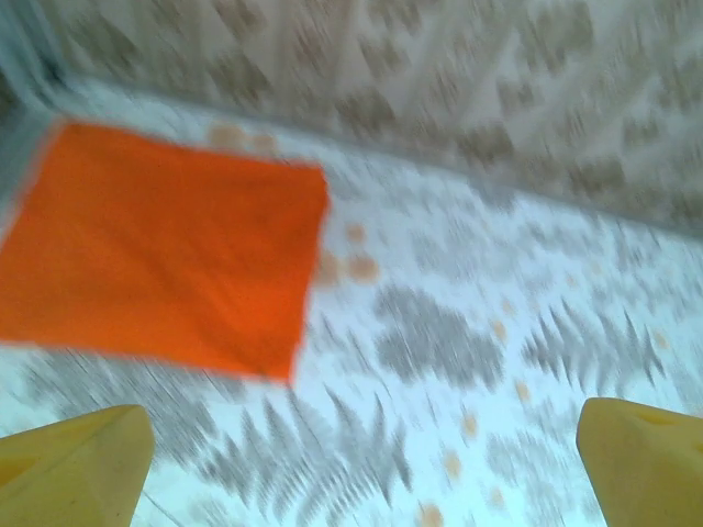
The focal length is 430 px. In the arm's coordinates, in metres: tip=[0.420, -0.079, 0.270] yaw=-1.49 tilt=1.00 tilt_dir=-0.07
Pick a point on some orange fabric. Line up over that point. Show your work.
Orange fabric: at (155, 249)
Going straight down, the gripper lands at: (282, 486)
Offset right in the picture ≈ -0.118 m
Offset up in the picture ≈ 0.172 m
Picture right, in the arm's axes = (cos(yaw), sin(yaw)) = (cos(-1.49), sin(-1.49)) = (0.081, -0.997)
Picture up, in the arm's axes = (-sin(yaw), cos(yaw)) = (0.997, 0.081)
Move = offset right × picture right + offset up × picture up = -0.118 × (0.081, -0.997) + 0.172 × (0.997, 0.081) = (0.162, 0.132) m
Target = tip + move = (0.420, -0.079) + (0.162, 0.132) = (0.582, 0.053) m
Distance to move = √(0.162² + 0.132²) = 0.209 m
Lined up before the move (within 0.02 m)? 0.209 ≥ 0.02, so no
